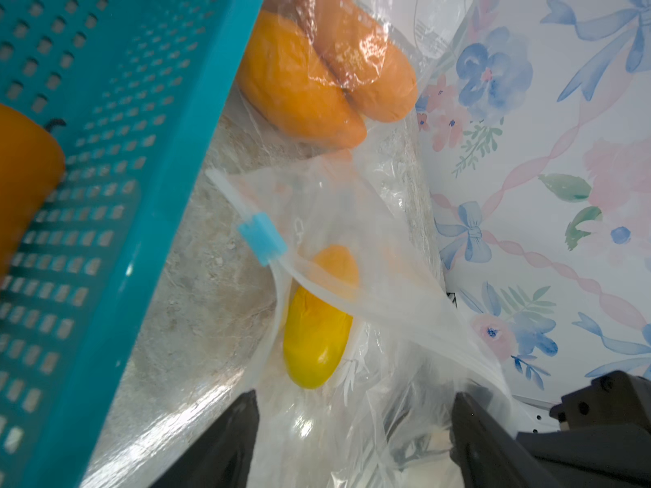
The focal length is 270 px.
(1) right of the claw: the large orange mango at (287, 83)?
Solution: no
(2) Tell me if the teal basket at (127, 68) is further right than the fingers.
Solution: no
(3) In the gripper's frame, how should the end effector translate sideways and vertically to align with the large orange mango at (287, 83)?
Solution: 2.1 inches to the left and 3.9 inches up
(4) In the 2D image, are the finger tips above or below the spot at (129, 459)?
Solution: above
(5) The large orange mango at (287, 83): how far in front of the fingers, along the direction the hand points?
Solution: approximately 7.0 inches
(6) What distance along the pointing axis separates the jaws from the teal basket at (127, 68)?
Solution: approximately 4.8 inches
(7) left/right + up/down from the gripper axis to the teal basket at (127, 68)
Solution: 5.1 inches to the left and 4.1 inches up
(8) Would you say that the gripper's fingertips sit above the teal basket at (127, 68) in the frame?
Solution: no
